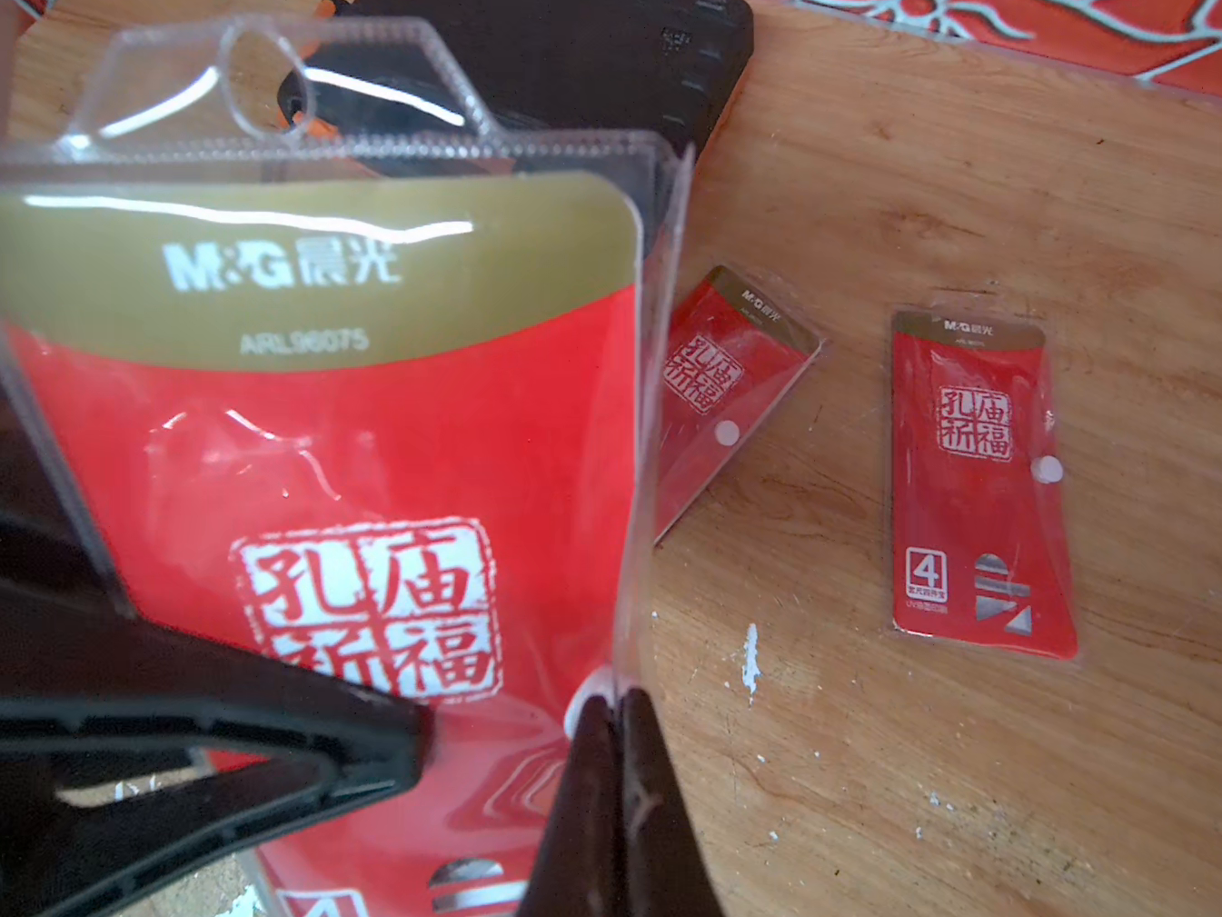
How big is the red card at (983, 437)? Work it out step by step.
Real span ~ 16.4 cm
Endpoints: (982, 318), (985, 644)
Span in the image = sqrt((985 - 982)**2 + (644 - 318)**2) = 326 px
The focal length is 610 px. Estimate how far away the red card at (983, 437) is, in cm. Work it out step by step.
Depth = focal length * real span / span in the image = 610 * 16.4 / 326 = 30.7 cm
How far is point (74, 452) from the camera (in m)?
0.080
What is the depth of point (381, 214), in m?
0.068
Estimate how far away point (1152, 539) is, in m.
0.300
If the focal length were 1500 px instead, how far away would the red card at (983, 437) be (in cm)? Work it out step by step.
Depth = focal length * real span / span in the image = 1500 * 16.4 / 326 = 75.5 cm
